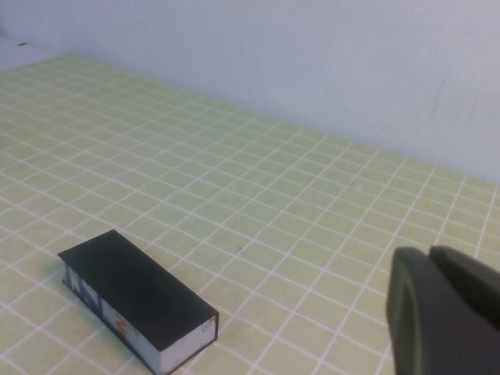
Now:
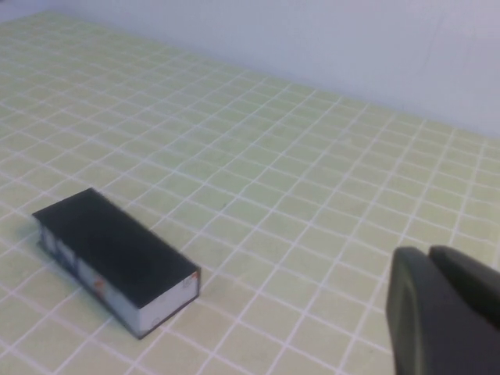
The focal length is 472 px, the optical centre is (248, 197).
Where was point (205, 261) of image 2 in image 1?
[223, 304]
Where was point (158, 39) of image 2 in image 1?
[176, 83]
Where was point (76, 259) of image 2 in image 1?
[99, 299]
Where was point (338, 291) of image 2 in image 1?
[353, 338]
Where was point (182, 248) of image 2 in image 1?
[200, 291]
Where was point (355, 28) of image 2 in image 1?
[367, 79]
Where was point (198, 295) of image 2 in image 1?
[216, 338]
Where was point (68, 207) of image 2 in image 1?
[92, 248]
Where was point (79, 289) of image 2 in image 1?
[102, 328]
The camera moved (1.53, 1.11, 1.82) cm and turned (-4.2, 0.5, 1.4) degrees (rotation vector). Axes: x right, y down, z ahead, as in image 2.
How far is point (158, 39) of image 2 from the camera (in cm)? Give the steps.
Match in image 1: (176, 83)
Lens distortion: small
With the camera's turn undone = (176, 83) rotated by (4.2, -0.5, -1.4) degrees = (167, 47)
Shift in x = 167 - 158 = 9 px, too small to triangulate
Estimated depth: about 102.3 cm
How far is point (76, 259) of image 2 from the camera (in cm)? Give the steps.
Match in image 1: (99, 299)
Lens distortion: small
With the camera's turn undone = (99, 299) rotated by (4.2, -0.5, -1.4) degrees = (99, 267)
Shift in x = 99 - 76 = 23 px
Pixels from centre = 99 - 248 = -149 px
Depth = (focal length * move right - pixels from centre * move ahead) / shift = (472 * 1.53 - (-149) * 1.82) / 23 = (722.16 - (-271.18)) / 23 = 993.34 / 23 = 43.2 cm
